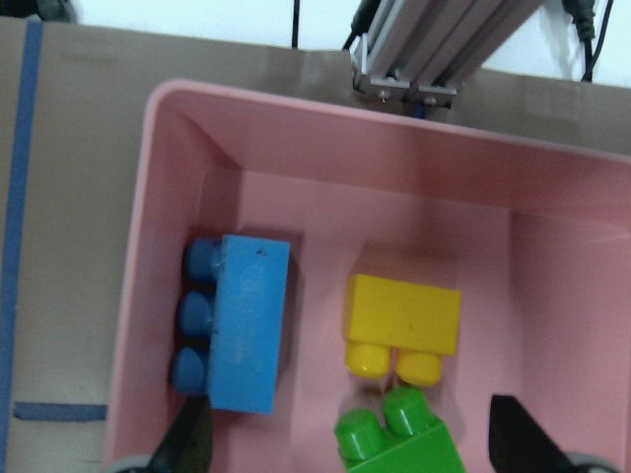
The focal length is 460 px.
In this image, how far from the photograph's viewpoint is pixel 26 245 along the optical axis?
332mm

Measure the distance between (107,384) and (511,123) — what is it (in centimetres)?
36.9

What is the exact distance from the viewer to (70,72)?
0.34m

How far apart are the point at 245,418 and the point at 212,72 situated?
10.35 inches

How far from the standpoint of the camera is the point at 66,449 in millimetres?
330

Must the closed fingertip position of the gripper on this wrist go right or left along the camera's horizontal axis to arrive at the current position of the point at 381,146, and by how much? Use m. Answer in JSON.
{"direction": "right", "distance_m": 0.024}

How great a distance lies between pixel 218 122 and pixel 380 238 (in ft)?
0.50

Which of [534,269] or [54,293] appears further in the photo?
[534,269]

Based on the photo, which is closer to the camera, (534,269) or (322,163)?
(322,163)

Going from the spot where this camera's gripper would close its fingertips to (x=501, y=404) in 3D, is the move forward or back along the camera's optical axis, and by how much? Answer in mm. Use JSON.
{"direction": "back", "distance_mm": 24}

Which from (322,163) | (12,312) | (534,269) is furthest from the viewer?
(534,269)

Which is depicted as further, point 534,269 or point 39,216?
point 534,269

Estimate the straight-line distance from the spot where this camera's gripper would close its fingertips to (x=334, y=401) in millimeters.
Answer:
189

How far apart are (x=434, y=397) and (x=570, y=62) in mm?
352

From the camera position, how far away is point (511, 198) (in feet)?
1.11

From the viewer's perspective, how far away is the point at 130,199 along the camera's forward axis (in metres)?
0.34

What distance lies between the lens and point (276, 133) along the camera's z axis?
10.43 inches

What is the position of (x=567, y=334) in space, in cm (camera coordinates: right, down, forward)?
(20.0, 7.7, 36.6)

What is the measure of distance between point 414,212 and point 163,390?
21.9cm

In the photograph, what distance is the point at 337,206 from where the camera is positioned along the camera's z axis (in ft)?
1.14

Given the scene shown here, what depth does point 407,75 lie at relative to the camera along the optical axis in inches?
12.54

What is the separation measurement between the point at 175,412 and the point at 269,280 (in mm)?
126

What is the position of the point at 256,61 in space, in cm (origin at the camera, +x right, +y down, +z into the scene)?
(-4.8, -13.8, 35.7)

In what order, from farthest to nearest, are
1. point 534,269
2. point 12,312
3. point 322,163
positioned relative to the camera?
point 534,269 → point 12,312 → point 322,163

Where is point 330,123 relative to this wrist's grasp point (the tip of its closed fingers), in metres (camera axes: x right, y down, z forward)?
(-0.006, -0.118, 0.082)

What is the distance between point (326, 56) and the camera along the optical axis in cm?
35.9

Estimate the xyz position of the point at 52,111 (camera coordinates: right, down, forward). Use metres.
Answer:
(-0.197, -0.094, 0.338)
